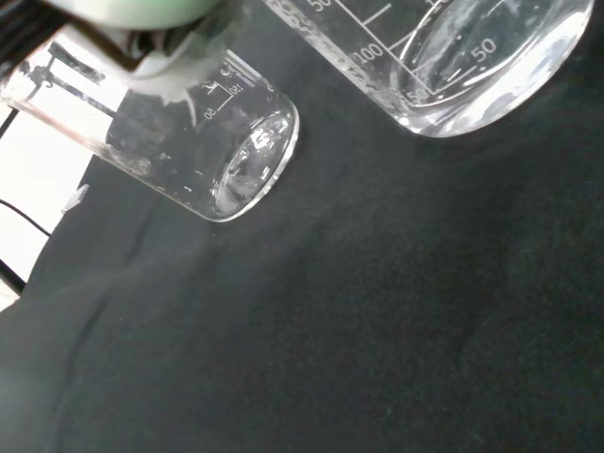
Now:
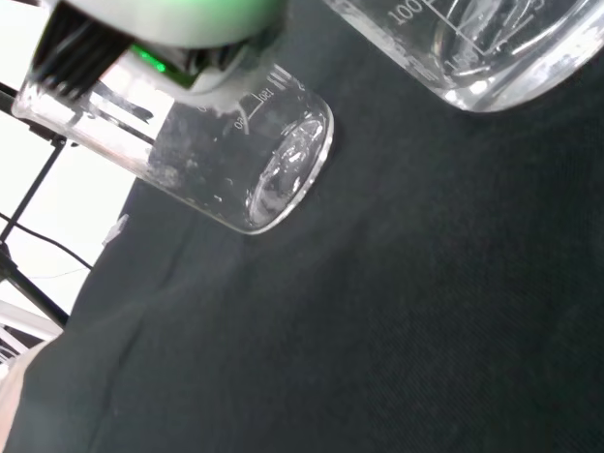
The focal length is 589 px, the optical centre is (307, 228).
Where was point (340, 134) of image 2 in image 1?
[305, 134]
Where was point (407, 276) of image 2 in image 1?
[358, 278]
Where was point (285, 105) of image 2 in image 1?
[252, 101]
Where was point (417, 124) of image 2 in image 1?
[374, 138]
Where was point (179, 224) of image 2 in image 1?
[143, 202]
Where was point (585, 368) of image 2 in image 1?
[492, 368]
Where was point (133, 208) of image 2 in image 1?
[92, 179]
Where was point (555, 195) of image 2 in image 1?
[482, 221]
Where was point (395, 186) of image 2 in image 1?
[352, 194]
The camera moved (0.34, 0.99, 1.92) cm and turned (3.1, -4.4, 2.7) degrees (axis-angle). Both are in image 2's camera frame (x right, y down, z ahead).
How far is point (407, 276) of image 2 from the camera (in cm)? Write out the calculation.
Match in image 1: (358, 278)
Lens distortion: small
With the camera's turn undone = (358, 278) rotated by (-3.1, 4.4, -2.7) degrees = (408, 307)
Disparity in y = 307 − 276 = 31 px
Pixels from centre = 307 − 228 = 79 px
Depth = (focal length × move down − pixels from centre × move ahead) ÷ disparity = (589 × 0.99 − 79 × 1.92) ÷ 31 = (583.11 − 151.68) ÷ 31 = 431.43 ÷ 31 = 13.9 cm
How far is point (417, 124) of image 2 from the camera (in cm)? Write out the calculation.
Match in image 1: (374, 138)
Lens distortion: small
With the camera's turn undone = (374, 138) rotated by (-3.1, 4.4, -2.7) degrees = (416, 165)
Disparity in y = 165 − 124 = 41 px
Pixels from centre = 165 − 228 = -63 px
Depth = (focal length × move down − pixels from centre × move ahead) ÷ disparity = (589 × 0.99 − (-63) × 1.92) ÷ 41 = (583.11 − (-120.96)) ÷ 41 = 704.07 ÷ 41 = 17.2 cm
